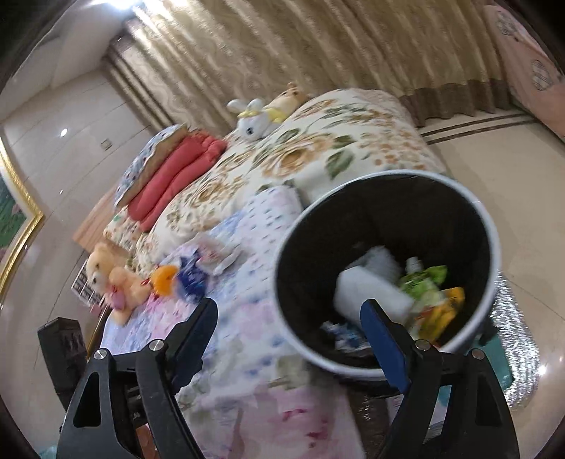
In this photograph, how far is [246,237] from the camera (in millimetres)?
364

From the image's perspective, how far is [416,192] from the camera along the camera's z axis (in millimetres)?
197

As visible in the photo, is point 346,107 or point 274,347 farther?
point 346,107

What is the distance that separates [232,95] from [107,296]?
1478mm

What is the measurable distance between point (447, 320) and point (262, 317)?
0.601 feet

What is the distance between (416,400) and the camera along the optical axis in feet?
0.14

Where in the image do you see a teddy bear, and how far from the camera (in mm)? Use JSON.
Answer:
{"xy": [112, 279], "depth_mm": 432}

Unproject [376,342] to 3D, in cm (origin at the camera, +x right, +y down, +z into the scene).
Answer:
(4.2, 4.7, 8.8)

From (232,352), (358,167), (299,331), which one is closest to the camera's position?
(299,331)

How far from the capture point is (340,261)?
26.5 centimetres

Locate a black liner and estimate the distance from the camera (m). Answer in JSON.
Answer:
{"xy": [382, 218], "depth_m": 0.246}

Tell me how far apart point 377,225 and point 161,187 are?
979mm

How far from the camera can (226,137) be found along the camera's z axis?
121.2 centimetres

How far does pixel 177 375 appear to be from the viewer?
0.203 ft

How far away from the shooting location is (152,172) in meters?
0.86

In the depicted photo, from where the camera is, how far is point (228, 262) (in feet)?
1.05

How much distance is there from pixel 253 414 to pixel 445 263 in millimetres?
257

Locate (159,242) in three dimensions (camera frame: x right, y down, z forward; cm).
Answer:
(-53.1, -0.2, 79.0)

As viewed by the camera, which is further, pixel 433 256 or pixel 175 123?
pixel 175 123
